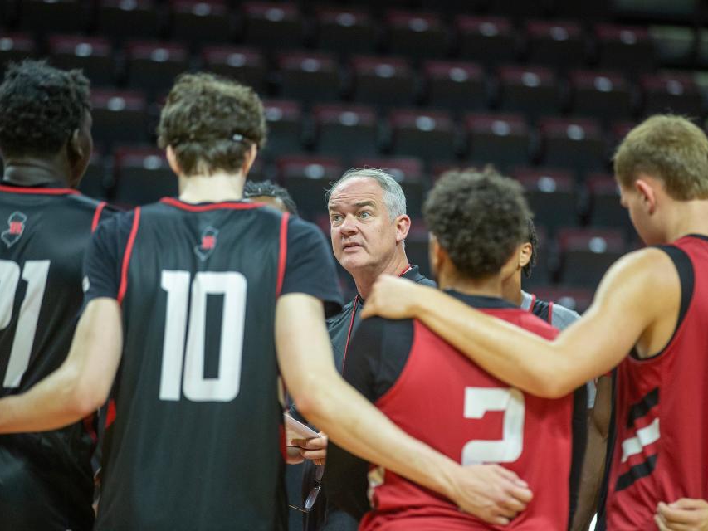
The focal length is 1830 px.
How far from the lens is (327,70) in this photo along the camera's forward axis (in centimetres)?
1964

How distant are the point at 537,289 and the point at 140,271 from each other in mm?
11033

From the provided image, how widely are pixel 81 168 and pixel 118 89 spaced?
13824 millimetres

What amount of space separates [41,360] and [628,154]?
5.55 ft

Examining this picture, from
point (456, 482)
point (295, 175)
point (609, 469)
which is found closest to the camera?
point (456, 482)

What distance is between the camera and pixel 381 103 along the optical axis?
65.7ft

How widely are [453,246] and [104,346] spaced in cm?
89

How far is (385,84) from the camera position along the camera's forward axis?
1986 cm

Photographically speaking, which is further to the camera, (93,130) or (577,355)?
(93,130)

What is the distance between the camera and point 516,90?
20.3m

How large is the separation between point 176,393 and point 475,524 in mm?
799

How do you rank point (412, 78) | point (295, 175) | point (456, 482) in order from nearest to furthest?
point (456, 482), point (295, 175), point (412, 78)

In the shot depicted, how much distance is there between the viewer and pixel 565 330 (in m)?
4.55

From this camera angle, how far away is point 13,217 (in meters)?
4.97

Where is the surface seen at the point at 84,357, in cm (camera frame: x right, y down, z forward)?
(-64, 22, 435)

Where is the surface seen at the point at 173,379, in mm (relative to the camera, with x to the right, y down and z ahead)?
(-446, 281, 4515)

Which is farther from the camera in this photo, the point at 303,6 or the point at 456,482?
the point at 303,6

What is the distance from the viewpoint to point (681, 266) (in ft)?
15.5

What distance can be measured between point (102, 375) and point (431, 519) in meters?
0.86

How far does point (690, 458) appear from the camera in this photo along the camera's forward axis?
4689 mm

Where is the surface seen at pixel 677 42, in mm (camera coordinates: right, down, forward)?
(4361, -3003, 24638)

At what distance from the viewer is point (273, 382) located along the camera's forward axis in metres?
4.57

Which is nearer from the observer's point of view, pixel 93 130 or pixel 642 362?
pixel 642 362
